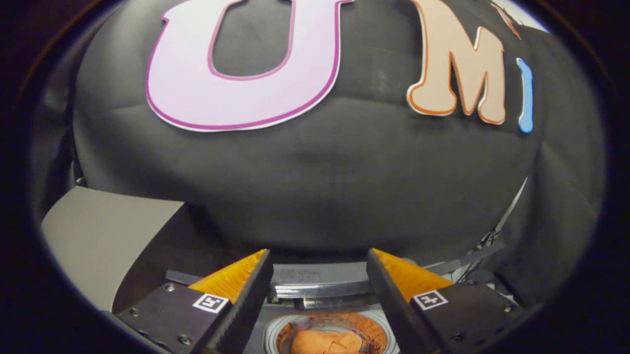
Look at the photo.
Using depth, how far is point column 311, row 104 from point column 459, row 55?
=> 16.9 cm
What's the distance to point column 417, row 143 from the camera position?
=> 19.6 cm
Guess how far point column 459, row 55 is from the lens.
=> 11.8 cm
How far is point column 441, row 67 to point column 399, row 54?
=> 4.4 cm
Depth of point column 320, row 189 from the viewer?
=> 22.1 cm
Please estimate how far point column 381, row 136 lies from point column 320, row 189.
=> 9.4 cm
